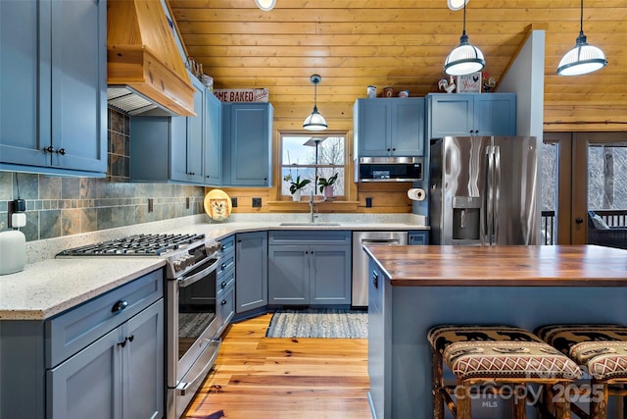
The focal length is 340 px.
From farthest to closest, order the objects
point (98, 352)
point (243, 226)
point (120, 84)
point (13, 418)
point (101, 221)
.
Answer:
point (243, 226), point (101, 221), point (120, 84), point (98, 352), point (13, 418)

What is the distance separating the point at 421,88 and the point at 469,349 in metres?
3.47

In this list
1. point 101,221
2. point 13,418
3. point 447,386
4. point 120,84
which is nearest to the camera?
point 13,418

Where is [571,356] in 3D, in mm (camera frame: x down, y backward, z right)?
(598, -1396, 1050)

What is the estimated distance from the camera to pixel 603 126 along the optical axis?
417cm

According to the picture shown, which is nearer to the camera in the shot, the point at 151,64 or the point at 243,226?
the point at 151,64

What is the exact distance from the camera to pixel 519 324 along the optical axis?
165cm

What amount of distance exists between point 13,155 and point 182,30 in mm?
2844

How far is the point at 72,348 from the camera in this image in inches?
44.9

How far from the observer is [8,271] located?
144cm

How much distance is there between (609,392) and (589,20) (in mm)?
3773

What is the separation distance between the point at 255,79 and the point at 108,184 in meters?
2.25

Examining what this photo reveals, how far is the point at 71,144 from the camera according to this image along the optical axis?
5.05 feet

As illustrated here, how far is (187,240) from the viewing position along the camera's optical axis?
7.66 ft

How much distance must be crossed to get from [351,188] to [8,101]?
345cm

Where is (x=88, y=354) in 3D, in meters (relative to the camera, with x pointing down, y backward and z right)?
(0.52, -1.22, -0.80)

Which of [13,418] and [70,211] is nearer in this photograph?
[13,418]

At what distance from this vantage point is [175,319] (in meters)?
1.87

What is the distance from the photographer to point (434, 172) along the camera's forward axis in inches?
141

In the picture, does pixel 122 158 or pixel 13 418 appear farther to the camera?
pixel 122 158

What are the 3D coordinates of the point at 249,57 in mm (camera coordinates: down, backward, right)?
(-1673, -3781, -707)

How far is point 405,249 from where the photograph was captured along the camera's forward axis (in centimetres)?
217

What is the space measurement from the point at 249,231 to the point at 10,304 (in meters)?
2.40
